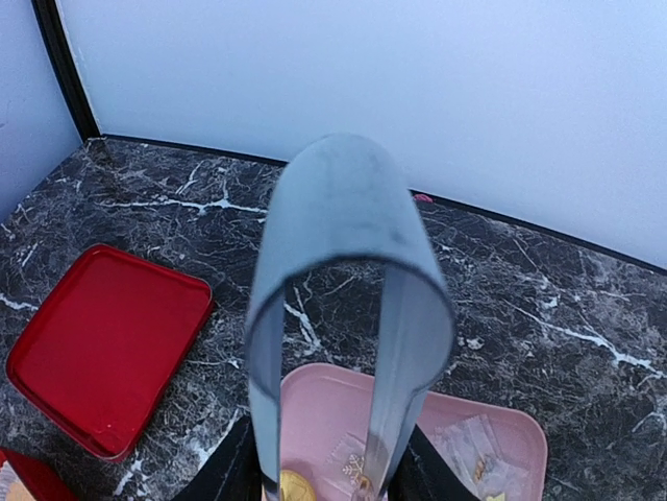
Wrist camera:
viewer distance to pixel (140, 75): 445 mm
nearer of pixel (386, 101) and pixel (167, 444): pixel (167, 444)
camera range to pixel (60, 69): 445 mm
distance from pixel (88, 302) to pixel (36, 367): 90 mm
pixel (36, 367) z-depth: 260 mm
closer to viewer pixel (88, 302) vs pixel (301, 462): pixel (301, 462)
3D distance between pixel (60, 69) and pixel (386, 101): 549 mm
